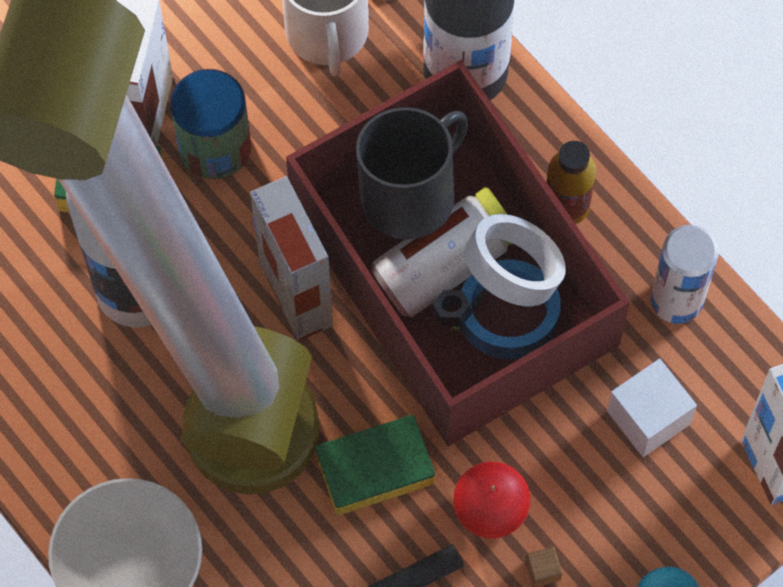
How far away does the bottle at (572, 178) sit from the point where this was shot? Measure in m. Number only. 2.5
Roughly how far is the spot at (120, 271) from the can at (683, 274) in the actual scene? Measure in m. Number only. 0.6
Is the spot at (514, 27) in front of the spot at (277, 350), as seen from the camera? No.
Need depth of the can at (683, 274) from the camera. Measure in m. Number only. 2.4
